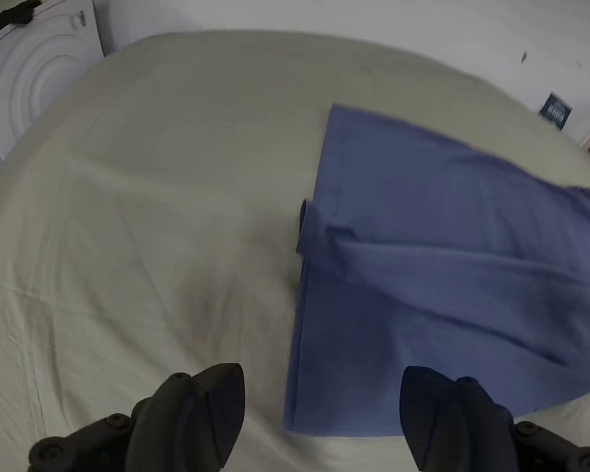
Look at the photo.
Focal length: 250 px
Prompt: In the actual world, the spot at (421, 413) is how far from the spot at (227, 377) (meters)?
Response: 0.081 meters

Prompt: How far does the spot at (227, 377) lie from the point of view of this shot (meters)?
Response: 0.090 meters

Prompt: Report the depth value at the spot at (499, 141). Use meters.
Response: 0.322 meters

Prompt: Measure the straight-line distance from the spot at (186, 223) to the spot at (243, 361). Use meters.
Response: 0.115 meters

Prompt: I want to know how far the spot at (421, 413) is from the camera. Use meters.
Response: 0.071 meters

Prompt: Camera distance of the spot at (372, 222) (meters)?
Response: 0.193 meters

